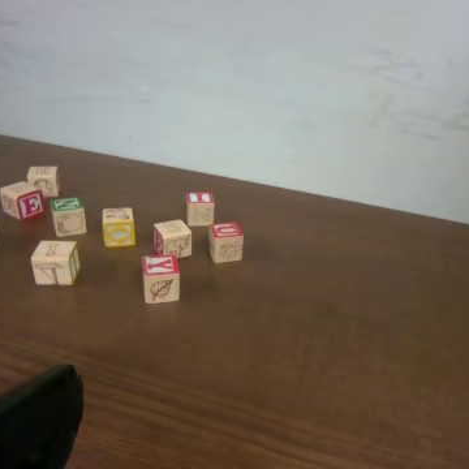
[request] Let's figure out how wide the butterfly block at pixel (162, 271) is. Answer in cm. A rough figure will do.
[reply] Somewhere near 3 cm.
[request] Range to the pale-lettered block at pixel (55, 258), in cm? A rough figure will do.
[reply] It's about 36 cm away.
[request] the depth at the butterfly block at pixel (162, 271), in cm? A rough figure will do.
[reply] Roughly 37 cm from the viewpoint.
